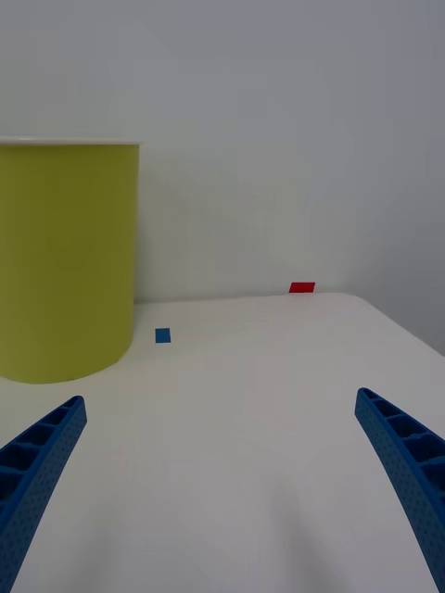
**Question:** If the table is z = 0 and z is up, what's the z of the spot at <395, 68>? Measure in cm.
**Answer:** Relative to the table, the height of the spot at <395, 68> is 33.0 cm.

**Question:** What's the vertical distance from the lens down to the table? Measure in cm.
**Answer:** The lens's height over the table is 23.4 cm.

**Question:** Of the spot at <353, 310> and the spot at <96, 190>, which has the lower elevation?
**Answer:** The one that's lower is the spot at <353, 310>.

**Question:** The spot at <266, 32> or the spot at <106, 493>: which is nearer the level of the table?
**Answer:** Of the spot at <266, 32> and the spot at <106, 493>, the spot at <106, 493> is lower.

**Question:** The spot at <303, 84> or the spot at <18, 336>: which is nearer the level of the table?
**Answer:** The one that's lower is the spot at <18, 336>.

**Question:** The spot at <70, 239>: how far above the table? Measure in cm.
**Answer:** Relative to the table, the height of the spot at <70, 239> is 15.0 cm.

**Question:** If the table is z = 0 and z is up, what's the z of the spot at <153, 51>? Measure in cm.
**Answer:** Relative to the table, the height of the spot at <153, 51> is 32.6 cm.

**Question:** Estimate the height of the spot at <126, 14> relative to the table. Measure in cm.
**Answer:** Measured up from the table, the spot at <126, 14> is at 35.8 cm.

